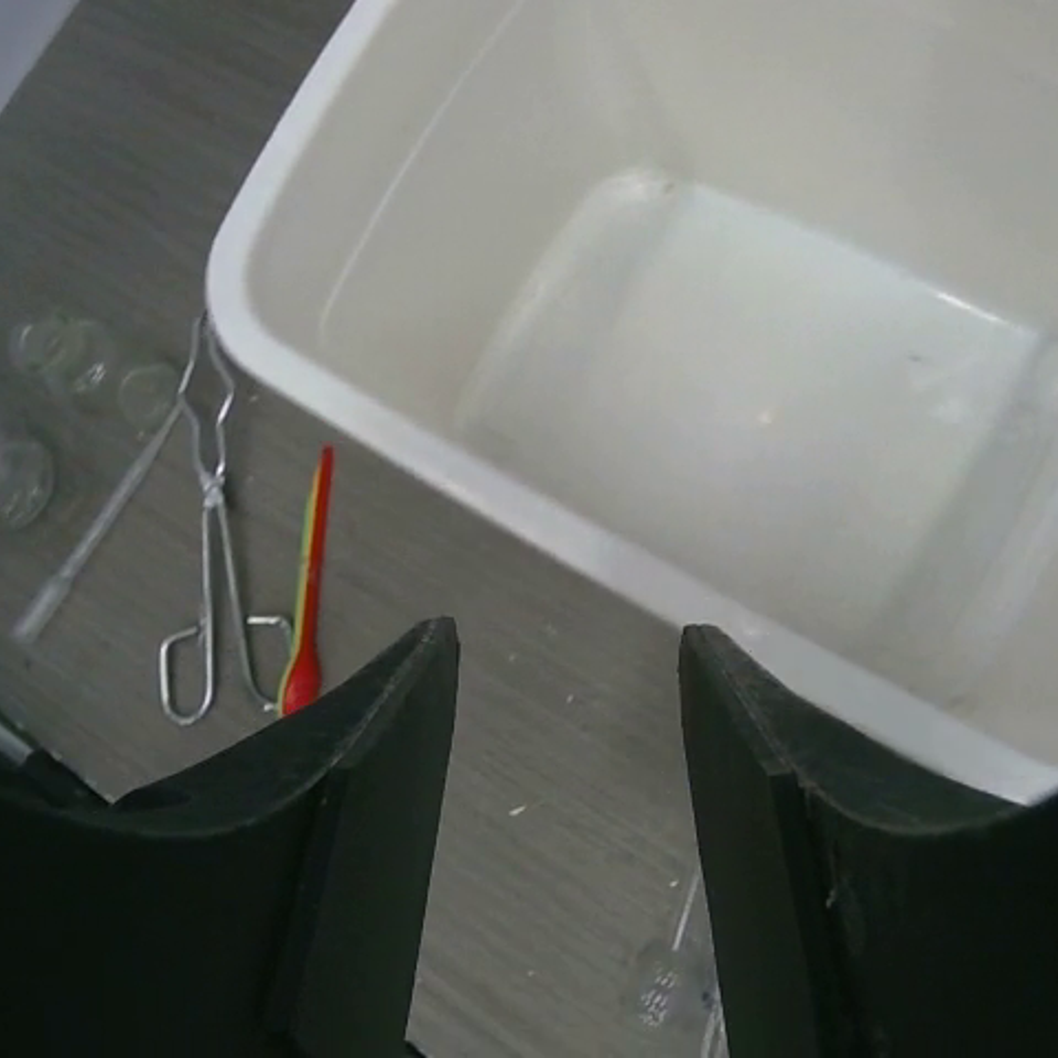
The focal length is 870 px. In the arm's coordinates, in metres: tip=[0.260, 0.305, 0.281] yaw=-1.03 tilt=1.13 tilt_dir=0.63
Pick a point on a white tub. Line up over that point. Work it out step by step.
White tub: at (858, 325)
Spot straight below the gripper: (674, 714)
Gap right in the picture ≈ 0.096 m
Gap up in the picture ≈ 0.185 m
Picture right, in the arm's axes = (cos(yaw), sin(yaw)) = (cos(-1.03), sin(-1.03)) = (0.515, -0.857)
Picture up, in the arm's axes = (-sin(yaw), cos(yaw)) = (0.857, 0.515)
Move = gap right · picture right + gap up · picture up = 0.096 · (0.515, -0.857) + 0.185 · (0.857, 0.515) = (0.208, 0.013) m
Goal = tip + move = (0.260, 0.305) + (0.208, 0.013) = (0.468, 0.318) m
Distance to move = √(0.208² + 0.013²) = 0.208 m
Lined up to begin with (within 0.02 m)? 0.208 ≥ 0.02, so no
